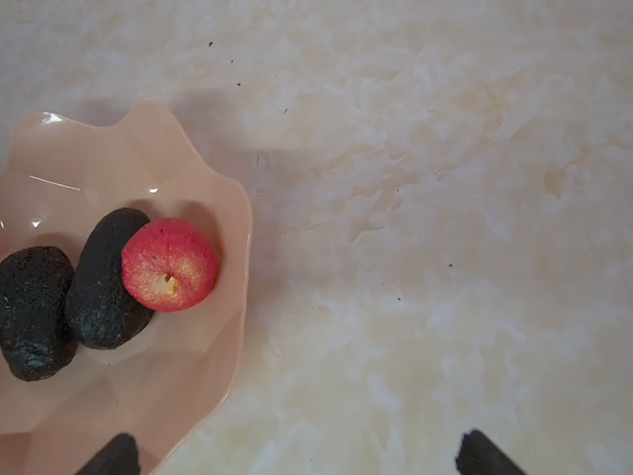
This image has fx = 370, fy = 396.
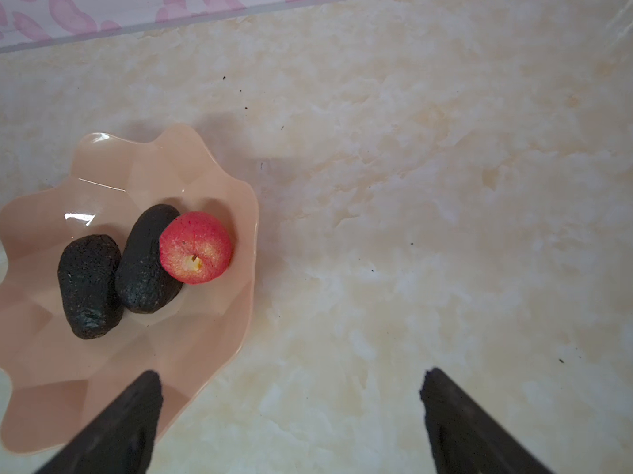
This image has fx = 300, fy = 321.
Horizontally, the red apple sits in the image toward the left.
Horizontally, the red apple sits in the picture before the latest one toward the left.
